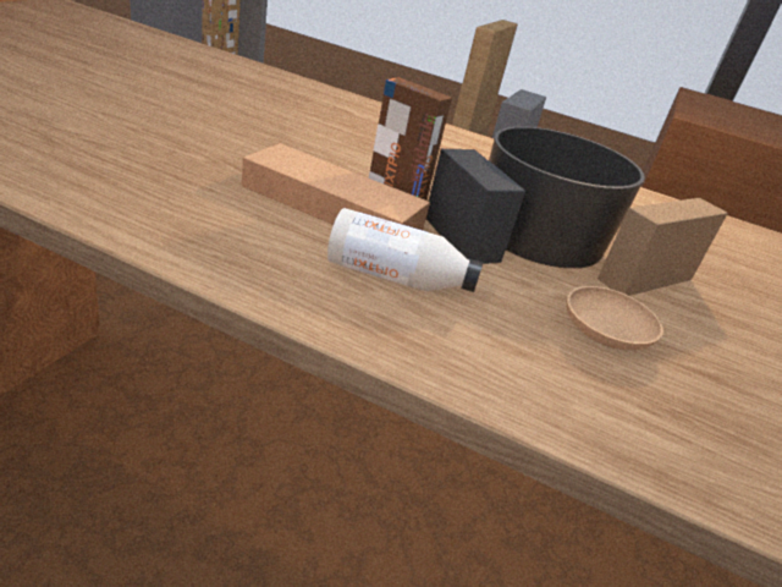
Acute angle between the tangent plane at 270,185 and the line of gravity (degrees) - 0°
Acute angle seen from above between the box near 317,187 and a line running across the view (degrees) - 28°
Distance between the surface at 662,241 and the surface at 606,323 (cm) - 11.3 centimetres
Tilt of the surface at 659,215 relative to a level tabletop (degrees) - 1°
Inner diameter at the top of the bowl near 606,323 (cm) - 8.6 centimetres
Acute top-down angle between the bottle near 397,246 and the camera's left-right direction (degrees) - 15°
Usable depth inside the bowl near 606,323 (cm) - 1.8 centimetres
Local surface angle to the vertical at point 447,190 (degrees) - 0°
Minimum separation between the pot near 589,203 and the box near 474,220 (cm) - 0.8 centimetres
